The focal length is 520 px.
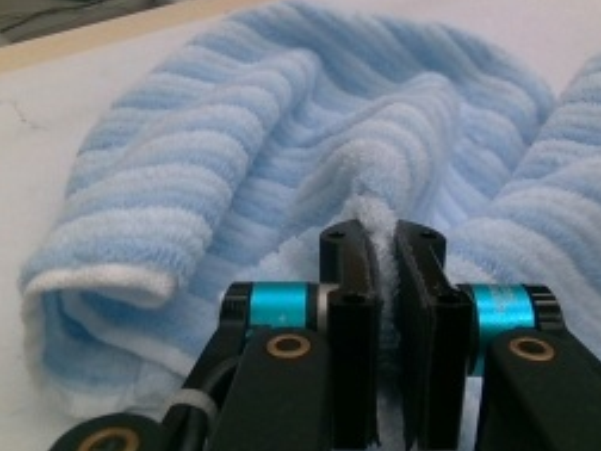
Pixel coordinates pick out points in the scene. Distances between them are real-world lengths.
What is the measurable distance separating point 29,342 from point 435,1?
33.0cm

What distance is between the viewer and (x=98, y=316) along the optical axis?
152 millimetres

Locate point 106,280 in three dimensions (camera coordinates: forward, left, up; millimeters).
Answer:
(105, 39, -11)

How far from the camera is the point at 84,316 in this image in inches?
5.87

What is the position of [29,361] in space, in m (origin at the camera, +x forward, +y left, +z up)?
(0.139, 0.071, -0.036)

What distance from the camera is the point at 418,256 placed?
9.2cm

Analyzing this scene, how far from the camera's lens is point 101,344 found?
0.504 feet

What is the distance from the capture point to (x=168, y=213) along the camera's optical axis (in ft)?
0.42

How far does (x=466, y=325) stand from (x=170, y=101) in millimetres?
166

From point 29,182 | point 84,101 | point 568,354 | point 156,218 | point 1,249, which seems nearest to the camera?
point 568,354

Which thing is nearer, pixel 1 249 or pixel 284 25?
pixel 1 249

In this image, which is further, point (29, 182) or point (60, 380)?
point (29, 182)

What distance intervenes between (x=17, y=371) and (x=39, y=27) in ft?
6.37

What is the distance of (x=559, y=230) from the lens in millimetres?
134

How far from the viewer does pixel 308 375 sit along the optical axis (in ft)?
0.21

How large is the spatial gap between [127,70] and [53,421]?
0.662 ft

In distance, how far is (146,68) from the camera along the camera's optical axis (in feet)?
0.96

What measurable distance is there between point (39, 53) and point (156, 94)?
14.5 centimetres

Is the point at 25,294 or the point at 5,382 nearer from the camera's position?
the point at 25,294

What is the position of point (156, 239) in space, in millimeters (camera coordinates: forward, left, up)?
(117, 32, -3)

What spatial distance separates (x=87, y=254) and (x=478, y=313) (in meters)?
0.09

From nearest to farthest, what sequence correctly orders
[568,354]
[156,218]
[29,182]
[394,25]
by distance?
[568,354]
[156,218]
[29,182]
[394,25]

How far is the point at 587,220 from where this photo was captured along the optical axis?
0.442ft
